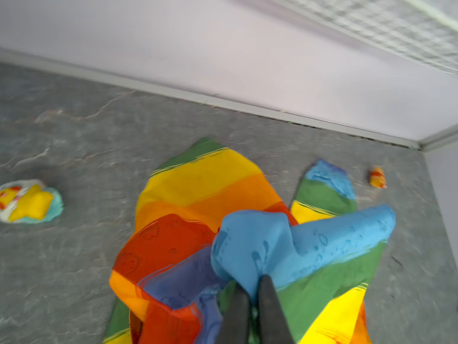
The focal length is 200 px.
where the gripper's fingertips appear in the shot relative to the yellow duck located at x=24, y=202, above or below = below
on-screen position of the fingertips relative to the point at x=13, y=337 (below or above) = above
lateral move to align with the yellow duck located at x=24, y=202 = 24.9 centimetres to the left
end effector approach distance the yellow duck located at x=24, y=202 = 12.8 centimetres
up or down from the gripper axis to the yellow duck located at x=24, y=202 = down
